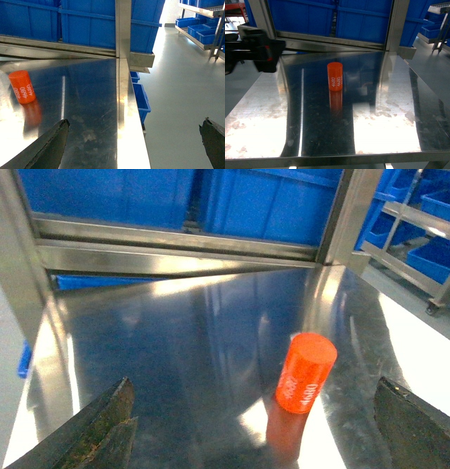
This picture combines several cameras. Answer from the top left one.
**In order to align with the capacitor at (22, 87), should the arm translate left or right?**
left

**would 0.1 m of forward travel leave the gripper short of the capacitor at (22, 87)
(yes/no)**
Yes.

